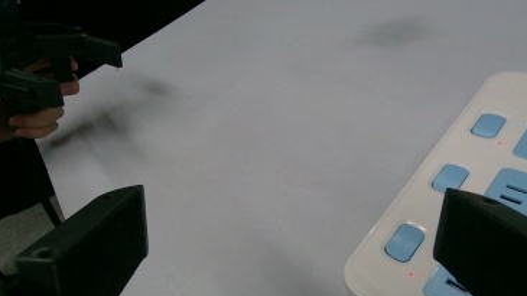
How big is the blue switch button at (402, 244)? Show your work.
Physical size ≈ 1.8 cm
Edges: (393, 258), (415, 227)
Size in the image = √((415 - 393)² + (258 - 227)²) = 38 px
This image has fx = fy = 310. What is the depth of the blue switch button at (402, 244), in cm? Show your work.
Distance = focal length × physical size / size in the image = 310 × 1.8 / 38 = 14.7 cm
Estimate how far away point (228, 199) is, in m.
0.23
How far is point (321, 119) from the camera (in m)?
0.26
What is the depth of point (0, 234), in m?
1.64
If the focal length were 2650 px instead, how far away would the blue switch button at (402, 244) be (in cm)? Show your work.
Distance = focal length × physical size / size in the image = 2650 × 1.8 / 38 = 125.5 cm
